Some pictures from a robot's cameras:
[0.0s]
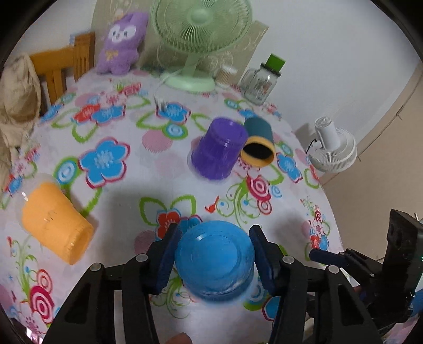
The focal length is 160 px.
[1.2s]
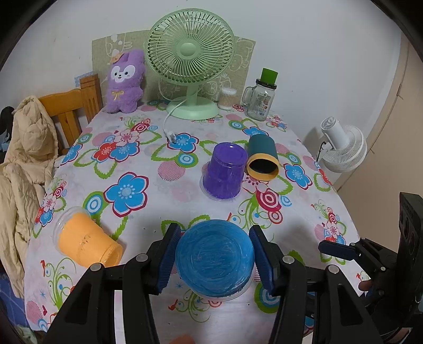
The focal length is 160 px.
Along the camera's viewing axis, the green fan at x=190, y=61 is 29 centimeters out.
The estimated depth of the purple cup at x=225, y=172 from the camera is 24 centimeters.
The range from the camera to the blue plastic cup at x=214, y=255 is 10 centimeters.
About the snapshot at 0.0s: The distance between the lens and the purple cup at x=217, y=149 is 20 centimeters.
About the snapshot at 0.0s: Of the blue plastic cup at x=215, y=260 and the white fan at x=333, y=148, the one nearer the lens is the blue plastic cup.
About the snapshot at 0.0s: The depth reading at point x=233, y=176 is 27 centimeters.
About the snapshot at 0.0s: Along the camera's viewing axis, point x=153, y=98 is 32 centimeters out.
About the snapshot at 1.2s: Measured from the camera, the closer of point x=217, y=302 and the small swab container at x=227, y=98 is point x=217, y=302.
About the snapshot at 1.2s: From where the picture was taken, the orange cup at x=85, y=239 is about 14 centimeters away.
